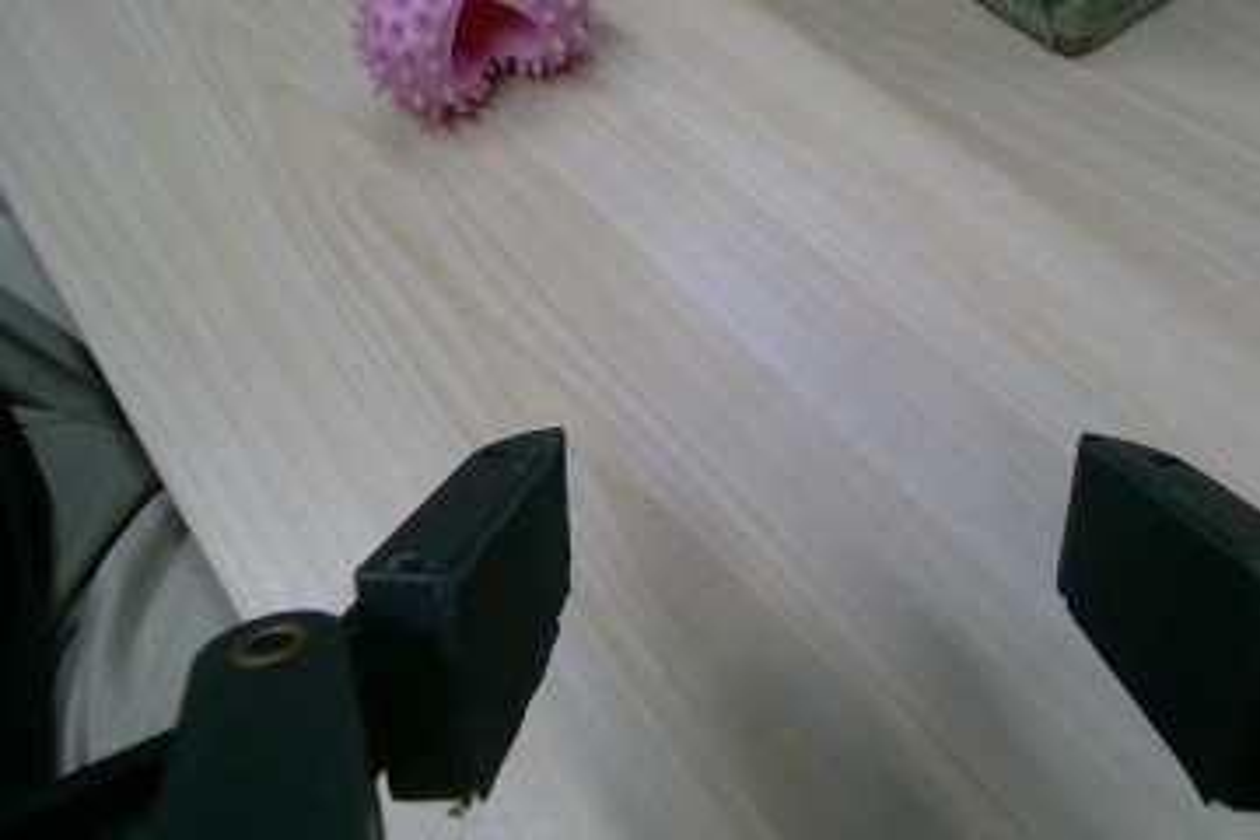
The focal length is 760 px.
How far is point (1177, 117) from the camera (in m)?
0.18
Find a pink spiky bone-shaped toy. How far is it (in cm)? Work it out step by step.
Pixel: (435, 43)
Edge pixels: (362, 59), (572, 59)
Size in the image = 572 − 362 = 210 px
Physical size ≈ 4.9 cm
Depth = focal length × physical size ÷ size in the image = 760 × 4.9 ÷ 210 = 17.7 cm
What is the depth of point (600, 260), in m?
0.17
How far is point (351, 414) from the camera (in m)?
0.16
